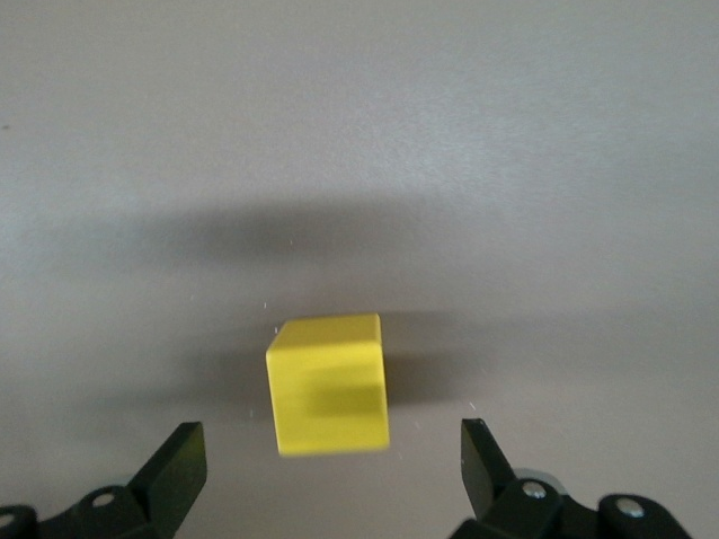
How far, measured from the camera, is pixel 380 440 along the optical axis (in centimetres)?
17.1

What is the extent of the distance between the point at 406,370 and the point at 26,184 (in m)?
0.213

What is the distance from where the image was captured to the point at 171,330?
0.743ft

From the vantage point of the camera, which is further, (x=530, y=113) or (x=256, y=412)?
(x=256, y=412)

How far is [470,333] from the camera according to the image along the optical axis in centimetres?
22.1

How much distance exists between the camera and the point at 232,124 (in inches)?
8.21

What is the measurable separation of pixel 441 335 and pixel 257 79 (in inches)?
6.03

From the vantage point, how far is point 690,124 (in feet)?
0.659

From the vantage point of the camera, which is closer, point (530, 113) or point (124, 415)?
point (530, 113)

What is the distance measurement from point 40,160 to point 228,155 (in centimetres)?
9.5

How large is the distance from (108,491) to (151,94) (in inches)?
6.90

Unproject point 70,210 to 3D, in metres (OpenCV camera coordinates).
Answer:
(-0.145, -0.030, 0.218)

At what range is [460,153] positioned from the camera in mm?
207

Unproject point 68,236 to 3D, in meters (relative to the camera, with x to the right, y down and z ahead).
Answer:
(-0.148, -0.017, 0.220)

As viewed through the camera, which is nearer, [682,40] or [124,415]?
[682,40]

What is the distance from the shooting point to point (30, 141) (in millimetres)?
213

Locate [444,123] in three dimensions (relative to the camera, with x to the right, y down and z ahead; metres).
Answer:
(0.040, -0.069, 0.205)

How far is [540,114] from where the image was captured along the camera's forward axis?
20.3 centimetres

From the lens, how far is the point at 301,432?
0.172 m

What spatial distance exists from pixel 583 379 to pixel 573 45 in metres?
0.162
